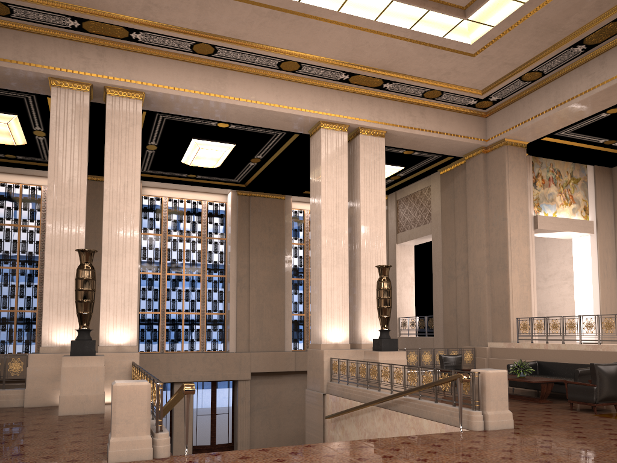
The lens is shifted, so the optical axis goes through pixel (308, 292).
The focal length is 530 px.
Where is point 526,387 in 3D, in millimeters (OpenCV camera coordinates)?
(4613, 2015, 11211)

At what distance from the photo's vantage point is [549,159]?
15.3 m

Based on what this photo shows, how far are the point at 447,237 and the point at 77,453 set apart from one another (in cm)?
1258

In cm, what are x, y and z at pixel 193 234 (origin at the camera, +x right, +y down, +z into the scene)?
(-405, -202, 1865)

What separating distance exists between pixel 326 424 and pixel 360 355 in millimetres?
1743

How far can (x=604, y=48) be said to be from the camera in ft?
35.9

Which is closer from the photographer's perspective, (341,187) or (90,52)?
(90,52)

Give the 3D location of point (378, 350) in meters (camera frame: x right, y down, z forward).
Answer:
(1.48, 1.23, 11.25)

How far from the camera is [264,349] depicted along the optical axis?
18.6m

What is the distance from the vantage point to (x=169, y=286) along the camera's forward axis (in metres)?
18.2

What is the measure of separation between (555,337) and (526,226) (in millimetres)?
6866

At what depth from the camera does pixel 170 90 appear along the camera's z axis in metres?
11.2

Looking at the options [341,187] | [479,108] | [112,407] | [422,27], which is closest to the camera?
[112,407]

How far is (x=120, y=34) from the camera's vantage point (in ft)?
34.4

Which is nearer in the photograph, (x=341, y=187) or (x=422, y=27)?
(x=422, y=27)

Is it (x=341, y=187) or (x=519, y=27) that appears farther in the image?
(x=341, y=187)

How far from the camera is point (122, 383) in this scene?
5609 mm

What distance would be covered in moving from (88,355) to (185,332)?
9.34 m

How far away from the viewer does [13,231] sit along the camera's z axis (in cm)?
1657

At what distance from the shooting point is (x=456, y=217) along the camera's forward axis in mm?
15513

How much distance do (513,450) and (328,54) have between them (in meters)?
8.97

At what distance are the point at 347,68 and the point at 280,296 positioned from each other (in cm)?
900

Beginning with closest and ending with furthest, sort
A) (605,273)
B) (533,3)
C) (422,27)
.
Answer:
(533,3), (422,27), (605,273)
